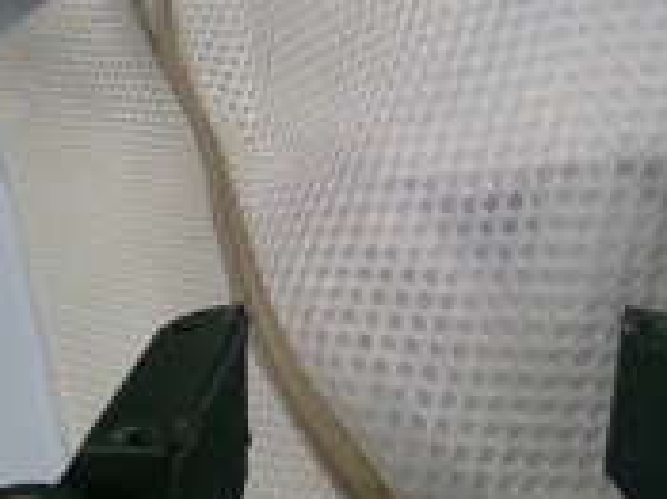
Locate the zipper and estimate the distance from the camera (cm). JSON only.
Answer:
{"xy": [306, 401], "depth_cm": 13.9}

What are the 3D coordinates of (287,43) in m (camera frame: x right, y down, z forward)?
(-0.010, -0.045, 0.185)

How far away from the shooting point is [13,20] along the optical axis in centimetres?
35.8

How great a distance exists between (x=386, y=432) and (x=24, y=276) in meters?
0.17

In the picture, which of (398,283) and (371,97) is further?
(371,97)

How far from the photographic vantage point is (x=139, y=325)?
0.766 ft

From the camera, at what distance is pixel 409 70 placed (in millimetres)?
155

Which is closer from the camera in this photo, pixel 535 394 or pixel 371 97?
pixel 535 394

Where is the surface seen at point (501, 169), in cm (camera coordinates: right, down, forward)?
(2.7, -1.3, 13.6)

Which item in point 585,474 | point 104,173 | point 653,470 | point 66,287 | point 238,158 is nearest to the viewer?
point 653,470

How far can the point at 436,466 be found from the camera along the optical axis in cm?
13.0

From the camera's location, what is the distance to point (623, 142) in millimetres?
128

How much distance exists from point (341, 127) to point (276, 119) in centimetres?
2.7

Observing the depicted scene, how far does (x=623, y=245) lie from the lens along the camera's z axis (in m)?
0.13

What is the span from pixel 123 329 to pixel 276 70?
91 millimetres

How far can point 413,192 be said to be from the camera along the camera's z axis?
14.2 centimetres

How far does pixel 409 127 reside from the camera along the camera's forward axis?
0.489ft

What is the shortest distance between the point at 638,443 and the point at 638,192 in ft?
0.17
